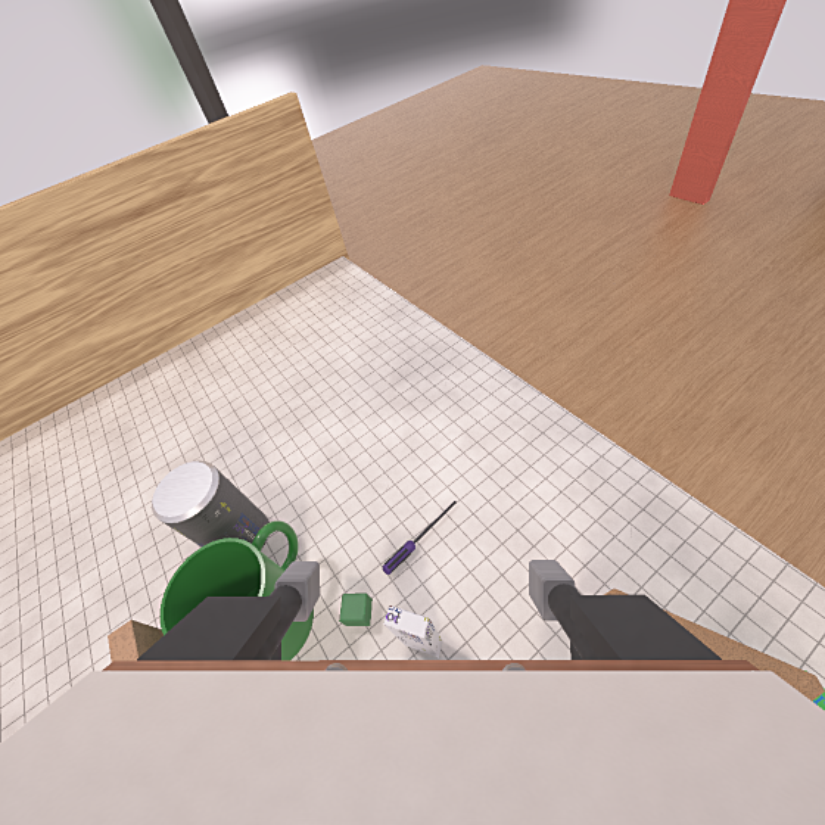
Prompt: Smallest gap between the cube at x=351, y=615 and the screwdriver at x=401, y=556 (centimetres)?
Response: 3 cm.

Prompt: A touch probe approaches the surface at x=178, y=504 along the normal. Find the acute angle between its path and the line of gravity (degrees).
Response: 0 deg.

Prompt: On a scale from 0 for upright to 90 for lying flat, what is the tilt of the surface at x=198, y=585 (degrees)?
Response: 0 deg.

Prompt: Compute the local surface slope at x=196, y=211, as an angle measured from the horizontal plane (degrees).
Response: 90 deg.

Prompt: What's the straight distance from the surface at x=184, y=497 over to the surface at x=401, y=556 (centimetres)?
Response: 22 cm.

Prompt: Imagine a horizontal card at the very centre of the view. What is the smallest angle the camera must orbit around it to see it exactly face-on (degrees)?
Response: 40 deg.

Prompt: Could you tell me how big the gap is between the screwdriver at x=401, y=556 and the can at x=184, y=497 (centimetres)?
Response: 14 cm.

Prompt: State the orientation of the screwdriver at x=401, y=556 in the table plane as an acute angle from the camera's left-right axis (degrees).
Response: 43 deg.

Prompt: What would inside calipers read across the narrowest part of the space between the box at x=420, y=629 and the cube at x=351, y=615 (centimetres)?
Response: 4 cm.

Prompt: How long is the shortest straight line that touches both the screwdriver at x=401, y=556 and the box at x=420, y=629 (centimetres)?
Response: 5 cm.

